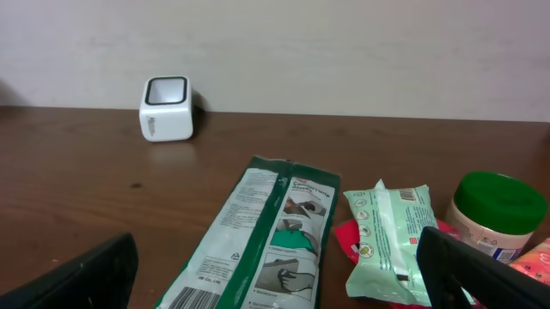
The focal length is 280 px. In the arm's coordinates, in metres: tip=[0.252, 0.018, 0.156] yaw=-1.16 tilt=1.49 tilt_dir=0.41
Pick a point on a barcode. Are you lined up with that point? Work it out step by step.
Barcode: at (198, 296)
Where the gripper would land if lowered straight down: below the image
Offset right in the image ≈ -0.066 m
Offset up in the image ≈ 0.084 m
Image right, in the arm's axes = (cos(yaw), sin(yaw)) = (cos(-1.16), sin(-1.16)) = (0.399, -0.917)
Image up, in the arm's axes = (-sin(yaw), cos(yaw)) = (0.917, 0.399)
Move = offset right * image right + offset up * image up = -0.066 * (0.399, -0.917) + 0.084 * (0.917, 0.399) = (0.051, 0.094) m
Goal = tip + move = (0.252, 0.018) + (0.051, 0.094) = (0.303, 0.112) m
Distance to move = sqrt(0.051^2 + 0.094^2) = 0.107 m
Lined up (within 0.02 m)? 0.107 >= 0.02, so no
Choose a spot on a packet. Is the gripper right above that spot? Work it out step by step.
Packet: at (251, 269)
Where the gripper would land if lowered straight down: below the image
Offset right in the image ≈ -0.021 m
Offset up in the image ≈ 0.109 m
Image right, in the arm's axes = (cos(yaw), sin(yaw)) = (cos(-1.16), sin(-1.16)) = (0.399, -0.917)
Image up, in the arm's axes = (-sin(yaw), cos(yaw)) = (0.917, 0.399)
Move = offset right * image right + offset up * image up = -0.021 * (0.399, -0.917) + 0.109 * (0.917, 0.399) = (0.092, 0.063) m
Goal = tip + move = (0.252, 0.018) + (0.092, 0.063) = (0.344, 0.081) m
Distance to move = sqrt(0.092^2 + 0.063^2) = 0.112 m
Lined up (within 0.02 m)? 0.112 >= 0.02, so no
